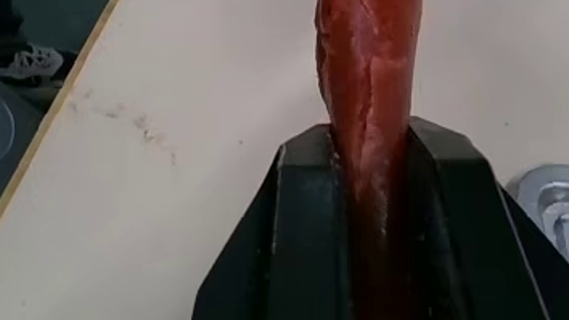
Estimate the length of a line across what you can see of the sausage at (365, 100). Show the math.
Physical size ≈ 1.2 cm
Edges: (323, 99), (410, 102)
Apparent size = √((410 − 323)² + (102 − 99)²) = 87 px
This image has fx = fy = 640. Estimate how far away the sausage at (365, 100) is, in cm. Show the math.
Distance from the camera = focal length × physical size ÷ apparent size = 640 × 1.2 ÷ 87 = 8.8 cm
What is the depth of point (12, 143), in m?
0.371
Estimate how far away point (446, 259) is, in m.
0.064
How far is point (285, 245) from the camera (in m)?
0.064
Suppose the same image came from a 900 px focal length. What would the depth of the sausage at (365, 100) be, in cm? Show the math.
Distance from the camera = focal length × physical size ÷ apparent size = 900 × 1.2 ÷ 87 = 12.4 cm
